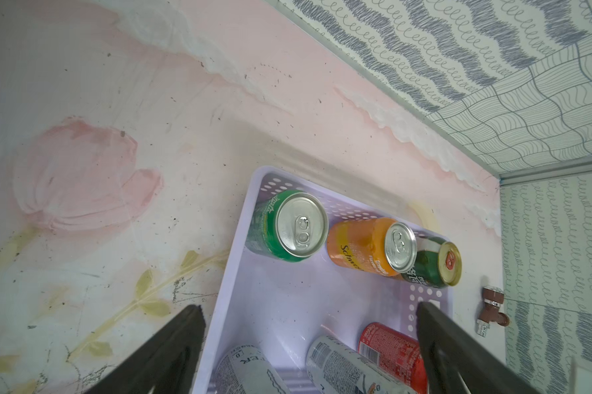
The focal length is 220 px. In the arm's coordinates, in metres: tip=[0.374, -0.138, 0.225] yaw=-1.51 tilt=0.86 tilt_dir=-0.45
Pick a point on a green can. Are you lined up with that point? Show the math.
Green can: pixel (288, 227)
Spot straight below the gripper: (225, 275)
Error right in the image ≈ 0.030 m
Error up in the image ≈ 0.045 m
Image right, in the arm's axes = (cos(yaw), sin(yaw)) = (cos(-1.51), sin(-1.51)) = (0.061, -0.998)
Image up, in the arm's axes = (-sin(yaw), cos(yaw)) = (0.998, 0.061)
Move = error right × image right + error up × image up = 0.030 × (0.061, -0.998) + 0.045 × (0.998, 0.061) = (0.047, -0.027) m
Target = tip + move = (0.374, -0.138) + (0.047, -0.027) = (0.421, -0.165) m
Length of the move = √(0.047² + (-0.027)²) = 0.054 m
Lined up (within 0.02 m)? 0.054 ≥ 0.02, so no
